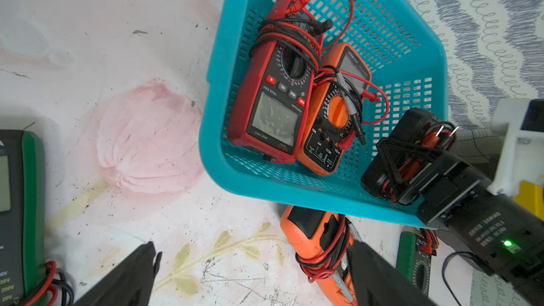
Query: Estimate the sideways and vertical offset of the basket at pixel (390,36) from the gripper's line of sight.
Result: right 202 mm / up 76 mm
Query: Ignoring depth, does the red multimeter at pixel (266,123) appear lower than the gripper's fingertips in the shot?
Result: no
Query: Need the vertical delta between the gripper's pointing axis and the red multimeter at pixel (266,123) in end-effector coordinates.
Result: up 5 mm
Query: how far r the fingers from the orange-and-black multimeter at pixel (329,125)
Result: 213 mm
